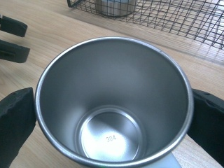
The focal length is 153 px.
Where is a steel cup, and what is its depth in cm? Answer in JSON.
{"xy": [113, 101], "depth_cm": 13.0}
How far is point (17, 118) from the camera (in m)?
0.069
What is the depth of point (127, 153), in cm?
10.6
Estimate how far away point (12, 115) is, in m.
0.065
